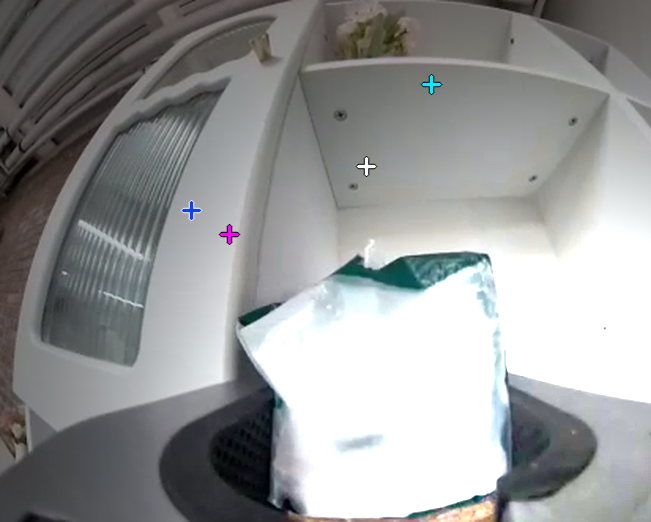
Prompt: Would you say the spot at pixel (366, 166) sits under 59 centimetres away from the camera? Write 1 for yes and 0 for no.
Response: 1

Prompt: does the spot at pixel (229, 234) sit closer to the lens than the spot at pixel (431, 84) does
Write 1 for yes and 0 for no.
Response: 1

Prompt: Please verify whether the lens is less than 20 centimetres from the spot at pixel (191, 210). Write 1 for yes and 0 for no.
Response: 1

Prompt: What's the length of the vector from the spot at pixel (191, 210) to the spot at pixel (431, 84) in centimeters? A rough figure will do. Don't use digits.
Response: Twenty-five centimetres

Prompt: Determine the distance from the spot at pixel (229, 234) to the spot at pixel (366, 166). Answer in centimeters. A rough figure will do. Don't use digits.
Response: Twenty-six centimetres

